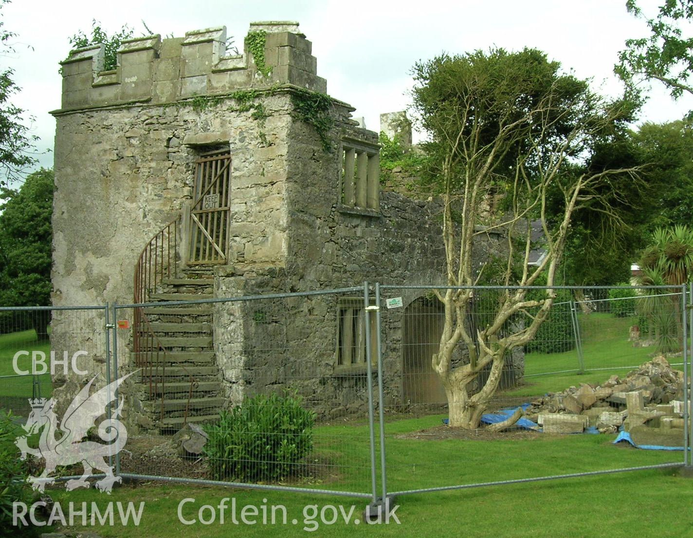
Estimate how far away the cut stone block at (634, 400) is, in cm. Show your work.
Endpoints: (635, 391), (635, 413)
True size: about 30.7 cm
Size in pixels = 413 - 391 = 22 px
Focal length: about 800 px
Distance = focal length * true size / size in pixels = 800 * 30.7 / 22 = 1116.4 cm
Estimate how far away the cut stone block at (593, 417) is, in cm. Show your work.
Endpoints: (582, 414), (606, 408)
True size: about 35.7 cm
Size in pixels = sqrt((606 - 582)^2 + (414 - 408)^2) = 25 px
Distance = focal length * true size / size in pixels = 800 * 35.7 / 25 = 1142.4 cm
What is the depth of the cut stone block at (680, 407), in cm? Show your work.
Endpoints: (669, 402), (690, 402)
True size: about 27.1 cm
Size in pixels = 690 - 669 = 21 px
Distance = focal length * true size / size in pixels = 800 * 27.1 / 21 = 1032.4 cm
